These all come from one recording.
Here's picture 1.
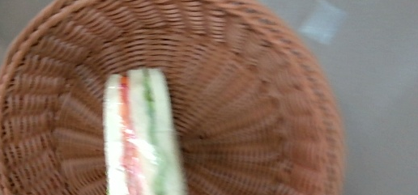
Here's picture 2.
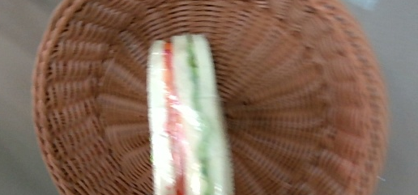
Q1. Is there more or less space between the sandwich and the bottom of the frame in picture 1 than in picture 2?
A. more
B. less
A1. B

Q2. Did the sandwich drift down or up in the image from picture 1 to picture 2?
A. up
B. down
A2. A

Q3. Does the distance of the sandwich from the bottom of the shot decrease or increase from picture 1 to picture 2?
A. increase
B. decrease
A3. A

